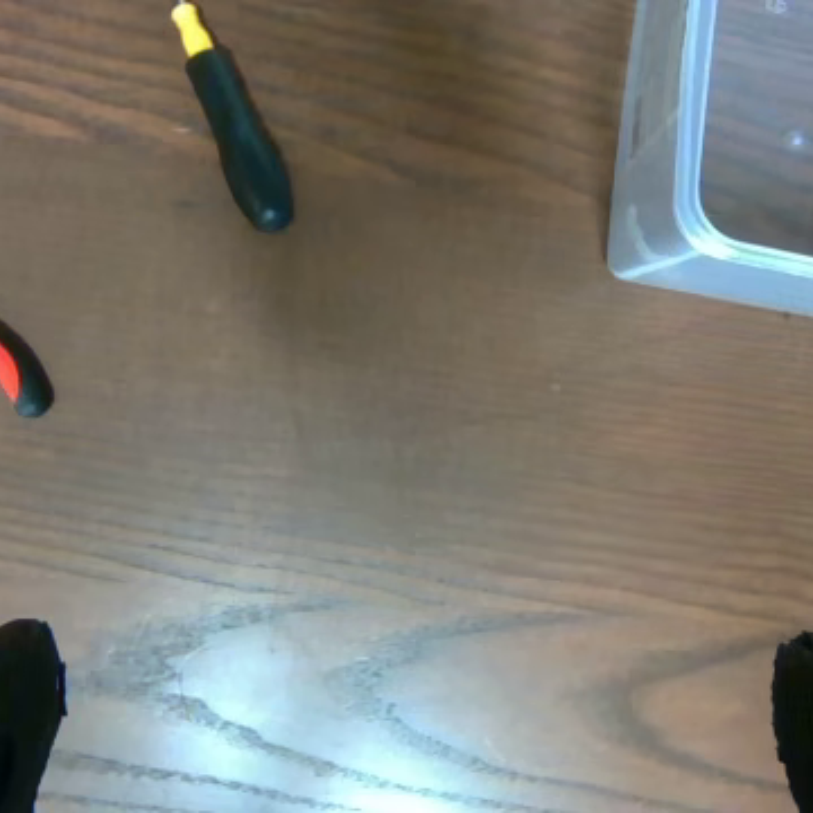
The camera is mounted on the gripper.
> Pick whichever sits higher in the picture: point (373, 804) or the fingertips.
In the picture, the fingertips appear higher than point (373, 804).
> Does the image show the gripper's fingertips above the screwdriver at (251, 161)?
No.
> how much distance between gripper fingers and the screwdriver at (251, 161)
25.3 cm, roughly.
